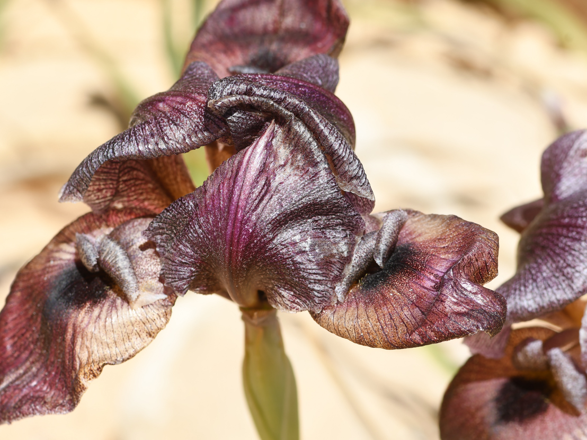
Depth to the upright standard petal @ column 261, row 227, please. [cm] -> 14.6
In this picture, how far from the camera is the spot at pixel column 231, row 242 (cm)? -> 14.8
How far does the camera sit from the spot at pixel column 75, row 342 (cm)? -> 16.0
Depth of the spot at pixel column 421, row 333 from the viewer (cm)? -> 14.4
What depth does the camera see the spot at pixel column 223, row 108 at (cm)? -> 14.5
